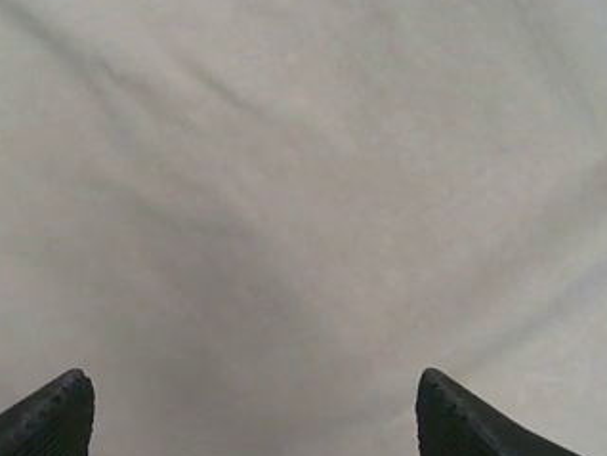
Q1. What's the distance from my viewpoint to pixel <193, 161>?
A1. Approximately 0.221 m.

Q2. How far away does pixel <168, 176> sit from the point where this was shot?
A2. 0.221 m, roughly.

Q3. What's the distance between pixel <495, 63> and pixel <111, 420>?
A3. It comes to 0.155 m.

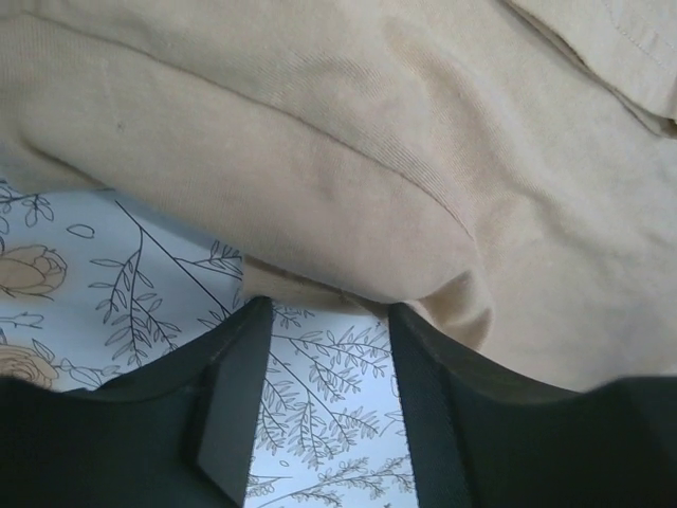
Q4. What's the distance from my viewpoint to pixel <257, 166>?
A4. Approximately 0.103 m.

Q5. How far away does pixel <306, 305> sit from the point where this was shot?
A5. 0.149 m, roughly.

Q6. What's the distance between pixel <223, 460> and pixel <363, 246>?
A6. It comes to 0.063 m.

